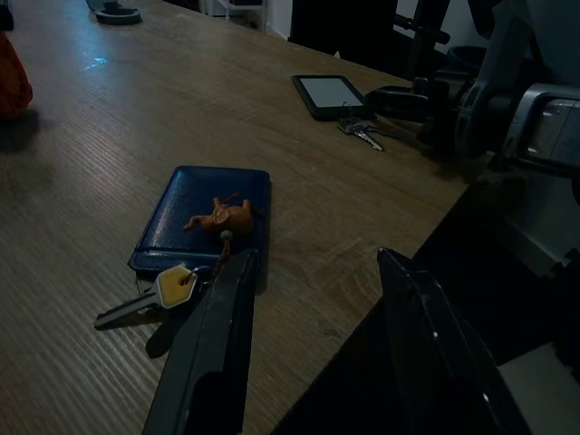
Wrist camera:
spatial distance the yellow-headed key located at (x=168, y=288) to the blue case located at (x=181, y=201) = 2.8 inches
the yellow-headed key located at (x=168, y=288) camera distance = 7.2 inches
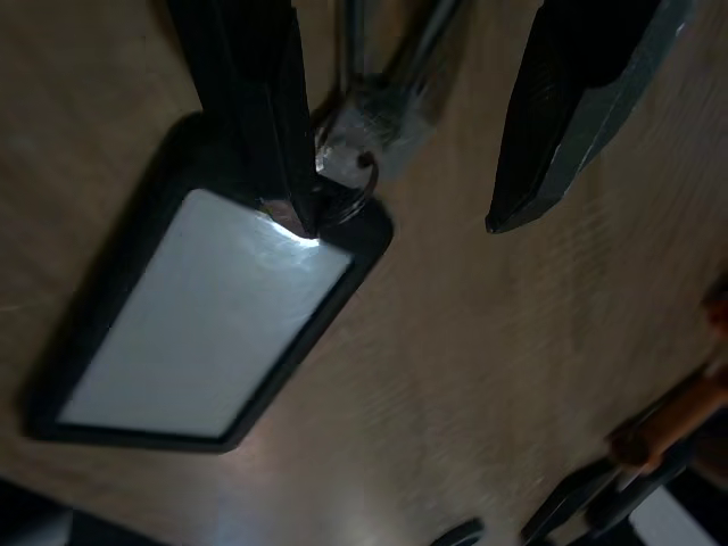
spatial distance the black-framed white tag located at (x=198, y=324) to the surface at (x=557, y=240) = 5.6 inches
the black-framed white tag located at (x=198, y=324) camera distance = 5.2 inches
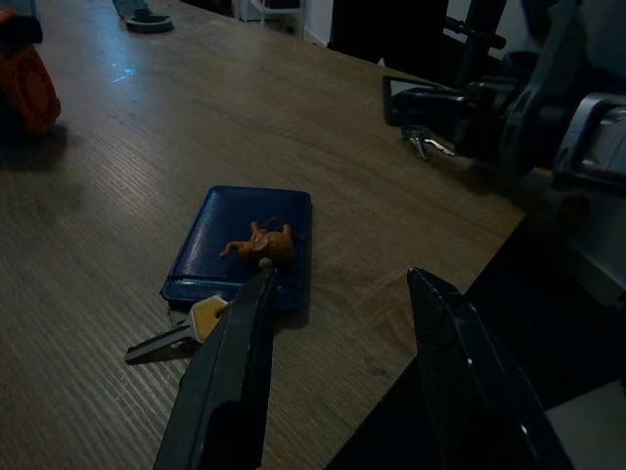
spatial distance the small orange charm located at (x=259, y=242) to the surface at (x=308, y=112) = 8.9 inches
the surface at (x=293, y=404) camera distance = 6.6 inches
